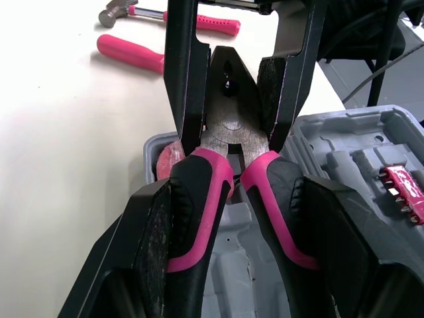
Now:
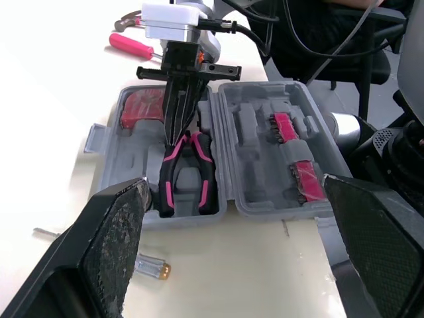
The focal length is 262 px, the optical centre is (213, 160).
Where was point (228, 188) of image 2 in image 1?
out of view
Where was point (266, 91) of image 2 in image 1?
[356, 124]
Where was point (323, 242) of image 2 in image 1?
out of view
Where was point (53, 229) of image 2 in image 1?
out of view
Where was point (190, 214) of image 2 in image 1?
out of view
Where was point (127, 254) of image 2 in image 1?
on the gripper
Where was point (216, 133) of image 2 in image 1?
hidden
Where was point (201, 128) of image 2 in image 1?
hidden
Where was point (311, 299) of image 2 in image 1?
out of view
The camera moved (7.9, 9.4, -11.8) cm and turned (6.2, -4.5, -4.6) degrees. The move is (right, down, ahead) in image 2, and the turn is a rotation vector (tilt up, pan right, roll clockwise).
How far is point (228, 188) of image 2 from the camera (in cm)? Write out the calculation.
In image 1: out of view, so can't triangulate
Depth by eye ≈ 23.8 cm
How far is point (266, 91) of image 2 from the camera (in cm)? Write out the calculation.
In image 1: (356, 124)
Lens distortion: small
Corrected for the turn = (356, 124) rotated by (-6.2, 4.5, 4.6) degrees = (384, 164)
Parallax in x = 384 - 266 = 118 px
Pixels from centre = 384 - 213 = 171 px
Depth = (focal length * move right - pixels from centre * move ahead) / parallax = (262 * 7.9 - 171 * (-11.8)) / 118 = (2069.8 - (-2017.8)) / 118 = 4087.6 / 118 = 34.6 cm
